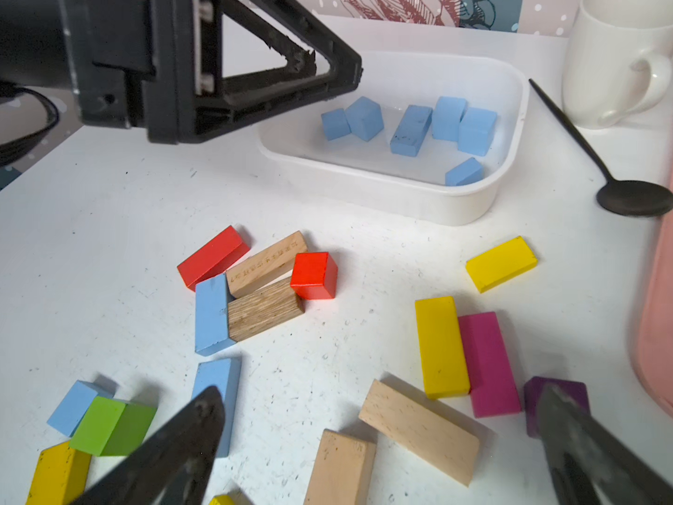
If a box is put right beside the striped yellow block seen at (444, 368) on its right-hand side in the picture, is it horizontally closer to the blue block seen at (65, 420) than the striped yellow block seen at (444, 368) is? no
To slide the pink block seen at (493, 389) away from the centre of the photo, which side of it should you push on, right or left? left
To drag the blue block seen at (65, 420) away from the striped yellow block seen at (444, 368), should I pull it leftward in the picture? yes
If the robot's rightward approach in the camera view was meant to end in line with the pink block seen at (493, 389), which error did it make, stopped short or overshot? stopped short
